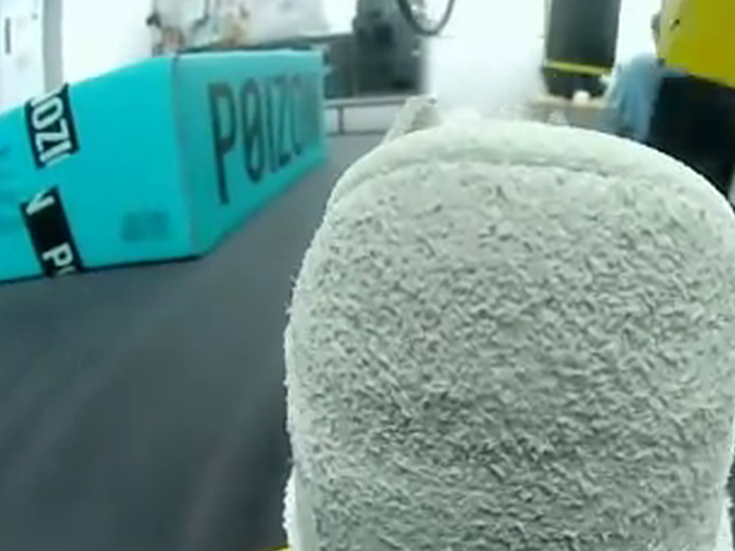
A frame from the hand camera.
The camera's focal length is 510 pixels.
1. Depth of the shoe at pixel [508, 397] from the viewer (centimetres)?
about 5.3 centimetres
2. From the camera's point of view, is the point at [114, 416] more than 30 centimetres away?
no
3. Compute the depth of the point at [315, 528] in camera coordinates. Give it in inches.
about 2.5 inches
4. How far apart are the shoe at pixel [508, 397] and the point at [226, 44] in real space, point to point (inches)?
about 135.0 inches
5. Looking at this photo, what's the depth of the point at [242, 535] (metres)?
about 0.144 metres
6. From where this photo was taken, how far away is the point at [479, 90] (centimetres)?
about 286.9 centimetres
